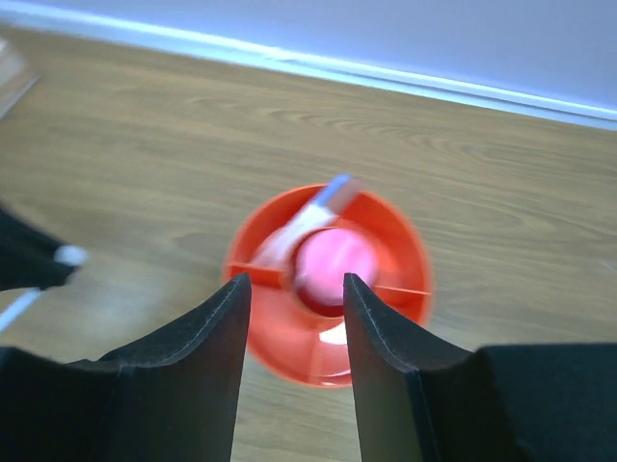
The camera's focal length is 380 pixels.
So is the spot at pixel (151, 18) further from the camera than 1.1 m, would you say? nope
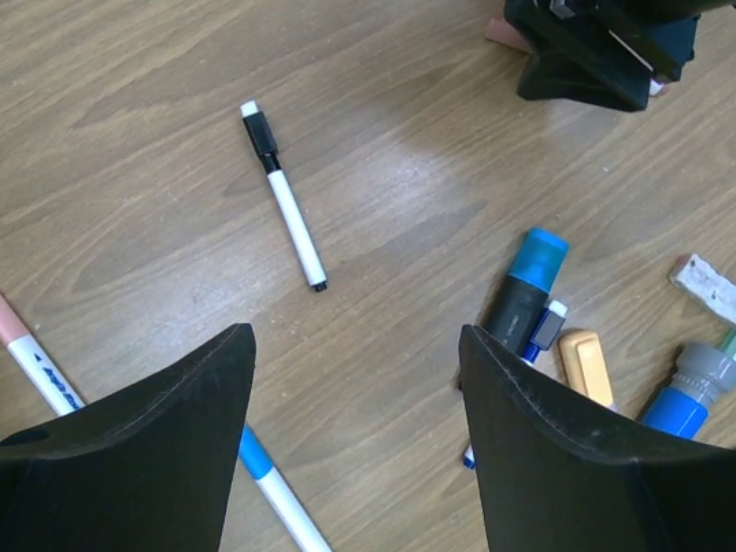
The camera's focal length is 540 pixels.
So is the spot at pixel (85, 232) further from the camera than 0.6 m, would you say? nope
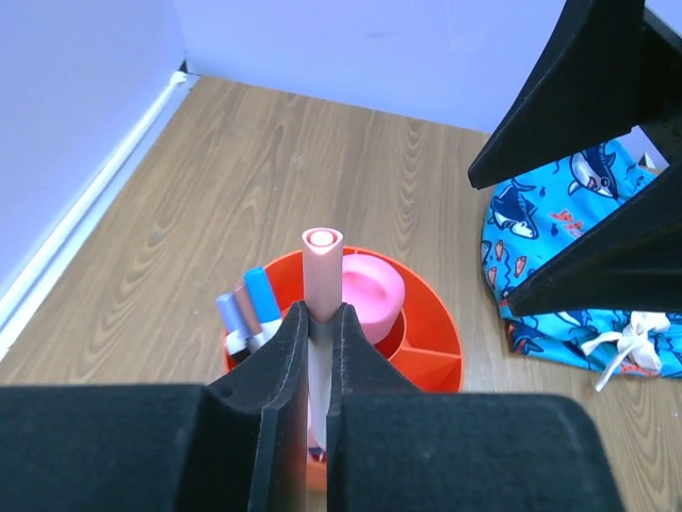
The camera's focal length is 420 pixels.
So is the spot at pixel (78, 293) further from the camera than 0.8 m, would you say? nope
